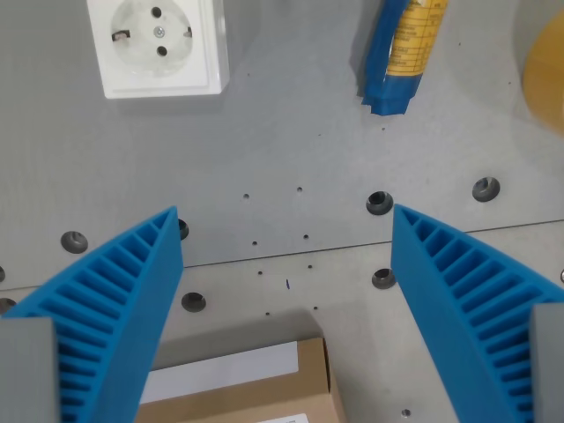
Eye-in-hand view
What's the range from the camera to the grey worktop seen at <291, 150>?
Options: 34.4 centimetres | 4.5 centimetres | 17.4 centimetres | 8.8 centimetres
34.4 centimetres
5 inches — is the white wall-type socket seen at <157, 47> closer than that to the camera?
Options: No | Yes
No
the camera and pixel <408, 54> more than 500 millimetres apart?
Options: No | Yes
No
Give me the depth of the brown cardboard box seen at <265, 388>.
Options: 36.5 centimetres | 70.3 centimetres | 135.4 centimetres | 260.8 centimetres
36.5 centimetres
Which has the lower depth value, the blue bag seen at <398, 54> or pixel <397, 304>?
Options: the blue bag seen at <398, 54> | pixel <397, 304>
the blue bag seen at <398, 54>
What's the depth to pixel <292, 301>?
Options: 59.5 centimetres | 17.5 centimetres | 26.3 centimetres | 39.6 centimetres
39.6 centimetres
